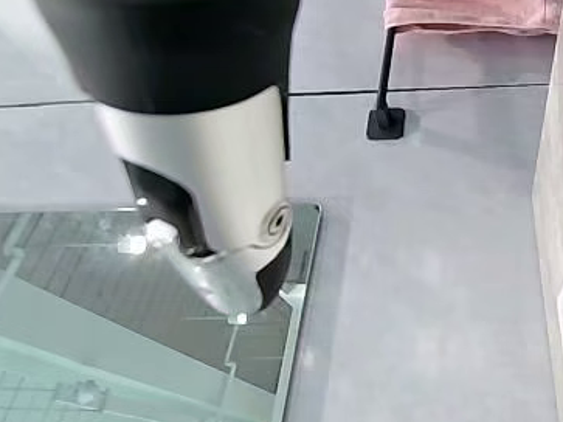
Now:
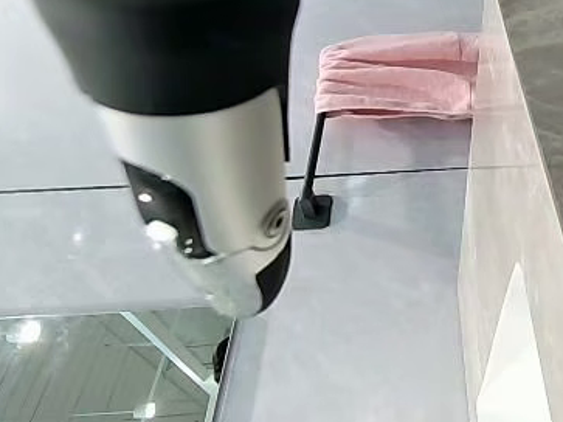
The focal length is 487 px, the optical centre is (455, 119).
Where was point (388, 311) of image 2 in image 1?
[462, 218]
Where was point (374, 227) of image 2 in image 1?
[446, 140]
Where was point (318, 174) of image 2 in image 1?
[390, 88]
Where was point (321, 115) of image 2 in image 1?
[391, 30]
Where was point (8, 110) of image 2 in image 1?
hidden
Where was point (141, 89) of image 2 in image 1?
on the gripper
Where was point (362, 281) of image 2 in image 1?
[436, 190]
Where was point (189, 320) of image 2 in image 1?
hidden
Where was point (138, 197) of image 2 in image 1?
on the gripper
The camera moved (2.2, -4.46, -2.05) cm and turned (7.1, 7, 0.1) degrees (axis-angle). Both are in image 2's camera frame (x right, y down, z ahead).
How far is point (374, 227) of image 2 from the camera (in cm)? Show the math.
Same point in image 1: (446, 140)
Lens distortion: small
Without the rotation = (446, 140) rotated by (-7.1, -7, -0.1) degrees = (386, 202)
Disparity in y = 202 - 227 = -25 px
Pixels from centre = 202 - 119 = 83 px
Depth = (focal length * move down - pixels from centre * move ahead) / disparity = (487 * (-4.46) - 83 * (-2.05)) / (-25) = (-2172.02 - (-170.15)) / (-25) = -2001.87 / (-25) = 80.1 cm
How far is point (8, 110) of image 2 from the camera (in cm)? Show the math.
Same point in image 1: hidden, so can't triangulate
Depth by eye: about 89.2 cm
